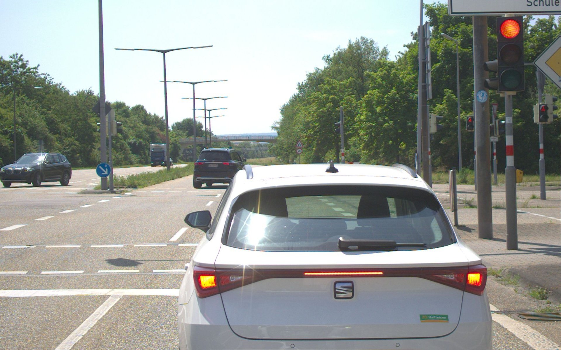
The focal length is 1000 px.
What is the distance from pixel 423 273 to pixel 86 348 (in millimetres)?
3916

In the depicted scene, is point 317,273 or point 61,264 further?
point 61,264

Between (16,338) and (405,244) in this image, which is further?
(16,338)

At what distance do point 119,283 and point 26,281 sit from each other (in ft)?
4.00

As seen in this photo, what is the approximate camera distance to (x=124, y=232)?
1915 centimetres

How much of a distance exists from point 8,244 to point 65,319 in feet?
26.4

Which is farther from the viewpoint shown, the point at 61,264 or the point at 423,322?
the point at 61,264

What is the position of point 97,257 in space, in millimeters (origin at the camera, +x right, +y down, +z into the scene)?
(-2661, 1262, 14696)

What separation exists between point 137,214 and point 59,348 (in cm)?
1709

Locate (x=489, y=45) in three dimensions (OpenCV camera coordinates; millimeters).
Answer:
(12800, -7590, 60655)

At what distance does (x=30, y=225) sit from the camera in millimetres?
21287

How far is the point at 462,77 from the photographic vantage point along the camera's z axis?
6077cm

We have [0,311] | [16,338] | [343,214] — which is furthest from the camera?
[0,311]

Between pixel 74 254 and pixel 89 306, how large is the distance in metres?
5.52

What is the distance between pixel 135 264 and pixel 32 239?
186 inches

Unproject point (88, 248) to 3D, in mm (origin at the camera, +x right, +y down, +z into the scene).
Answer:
(-3049, 1225, 16063)

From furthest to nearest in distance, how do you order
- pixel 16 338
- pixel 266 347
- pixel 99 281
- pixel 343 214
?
pixel 99 281, pixel 16 338, pixel 343 214, pixel 266 347

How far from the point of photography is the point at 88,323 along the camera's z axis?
356 inches

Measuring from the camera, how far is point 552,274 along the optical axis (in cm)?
1155

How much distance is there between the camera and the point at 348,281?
15.7ft

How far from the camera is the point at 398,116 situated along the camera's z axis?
64653 millimetres

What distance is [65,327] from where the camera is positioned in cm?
881

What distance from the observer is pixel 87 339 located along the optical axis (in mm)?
8209
